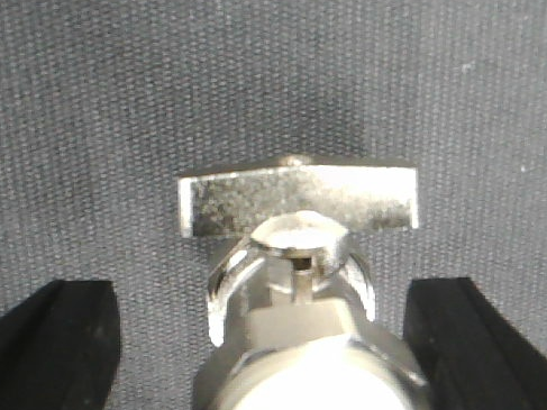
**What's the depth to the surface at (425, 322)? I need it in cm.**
It's about 9.3 cm away.

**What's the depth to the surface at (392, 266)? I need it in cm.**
It's about 17.0 cm away.

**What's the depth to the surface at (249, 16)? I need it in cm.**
It's about 14.1 cm away.

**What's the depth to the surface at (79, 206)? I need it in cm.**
It's about 15.6 cm away.

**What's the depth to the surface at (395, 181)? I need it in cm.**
It's about 10.9 cm away.

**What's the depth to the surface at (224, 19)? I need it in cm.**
It's about 14.0 cm away.

